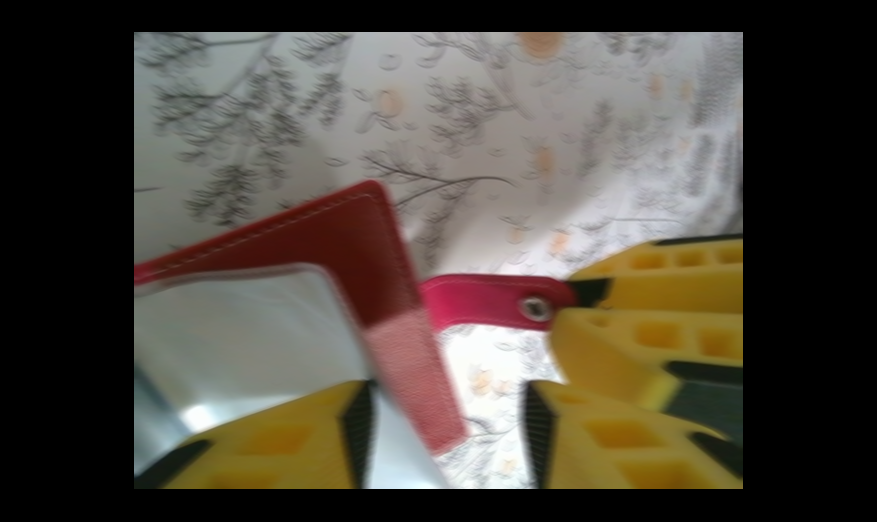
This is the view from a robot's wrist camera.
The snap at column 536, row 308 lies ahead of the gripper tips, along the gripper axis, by 3 cm.
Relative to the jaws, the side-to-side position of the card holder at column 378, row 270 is 2 cm to the left.
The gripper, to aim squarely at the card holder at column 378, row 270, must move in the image up.
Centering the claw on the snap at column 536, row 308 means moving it 3 cm to the right and 1 cm up.
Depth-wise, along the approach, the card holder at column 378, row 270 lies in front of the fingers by 3 cm.
